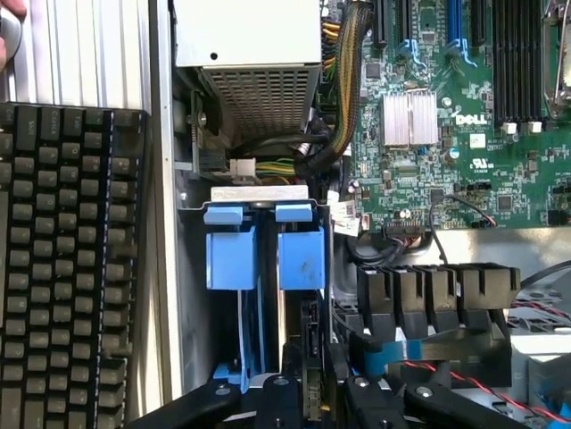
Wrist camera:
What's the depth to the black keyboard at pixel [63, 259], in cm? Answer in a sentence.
Along the camera's viewing axis, the black keyboard at pixel [63, 259] is 29.0 centimeters out.
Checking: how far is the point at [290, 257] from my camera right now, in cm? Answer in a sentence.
The camera sees the point at [290, 257] at a depth of 16.1 centimeters.
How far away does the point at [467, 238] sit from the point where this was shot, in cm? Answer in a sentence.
From where the picture was taken, the point at [467, 238] is about 31.5 centimeters away.
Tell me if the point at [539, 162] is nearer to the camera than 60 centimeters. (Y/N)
Y
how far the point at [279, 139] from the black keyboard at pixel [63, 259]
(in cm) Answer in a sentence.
Between the point at [279, 139] and the black keyboard at pixel [63, 259], the distance is 21.3 centimeters.
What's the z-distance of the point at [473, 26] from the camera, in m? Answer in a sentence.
The point at [473, 26] is at a depth of 0.293 meters.
